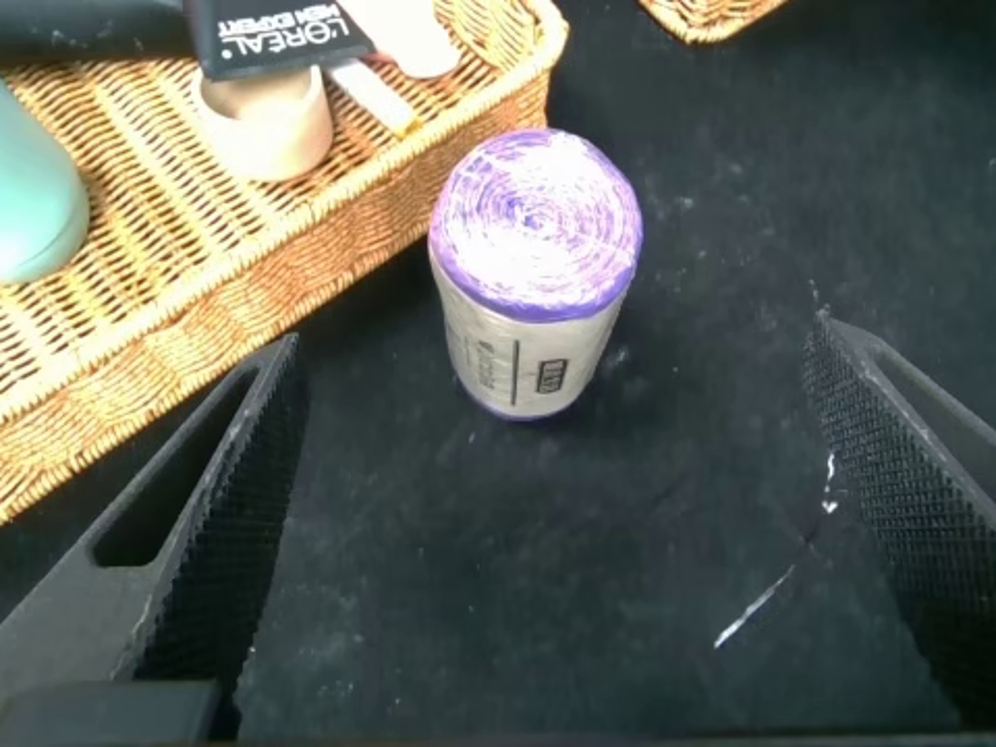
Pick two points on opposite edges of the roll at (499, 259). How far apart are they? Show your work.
Physical size ≈ 6.0 cm
Opposite edges: (430, 231), (618, 308)
Apparent size = √((618 - 430)² + (308 - 231)²) = 203 px
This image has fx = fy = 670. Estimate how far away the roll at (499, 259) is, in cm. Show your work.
Distance = focal length · physical size / apparent size = 670 · 6.0 / 203 = 19.8 cm
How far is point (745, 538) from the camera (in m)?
0.283
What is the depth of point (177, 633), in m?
0.073
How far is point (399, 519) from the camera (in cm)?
27.9
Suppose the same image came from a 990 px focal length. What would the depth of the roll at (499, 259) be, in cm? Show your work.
Distance = focal length · physical size / apparent size = 990 · 6.0 / 203 = 29.3 cm
